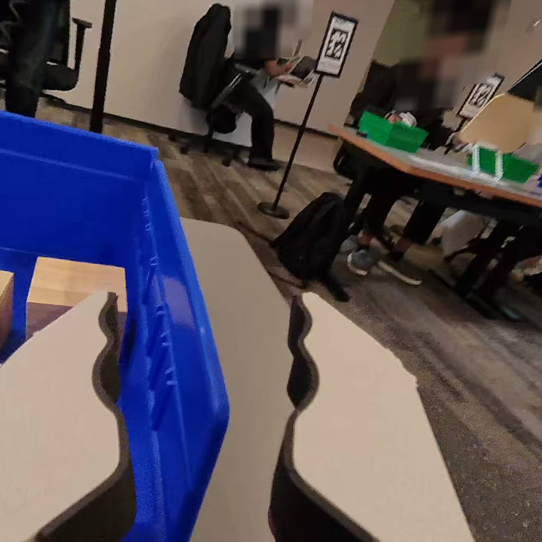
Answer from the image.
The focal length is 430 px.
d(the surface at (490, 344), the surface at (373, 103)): 1.47 metres
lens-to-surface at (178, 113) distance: 4.37 metres
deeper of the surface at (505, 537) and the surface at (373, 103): the surface at (373, 103)
